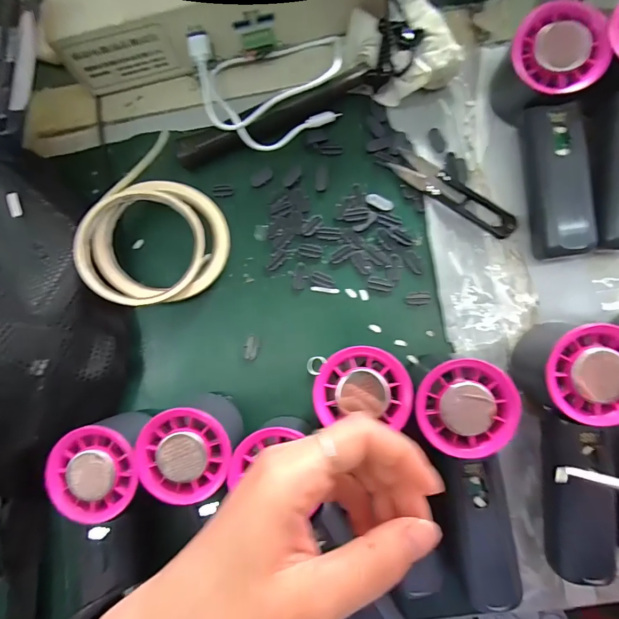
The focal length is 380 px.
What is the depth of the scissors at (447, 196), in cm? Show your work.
Edge pixels: (389, 162), (510, 235)
True size parallel to the image plane ≈ 10.5 cm
Apparent size = sqrt((510 - 389)^2 + (235 - 162)^2) = 141 px
Depth = focal length * true size / apparent size = 380 * 10.5 / 141 = 28.3 cm
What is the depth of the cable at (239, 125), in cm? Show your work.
Edge pixels: (188, 54), (342, 54)
True size parallel to the image plane ≈ 11.7 cm
Apparent size = 342 - 188 = 154 px
Depth = focal length * true size / apparent size = 380 * 11.7 / 154 = 28.9 cm
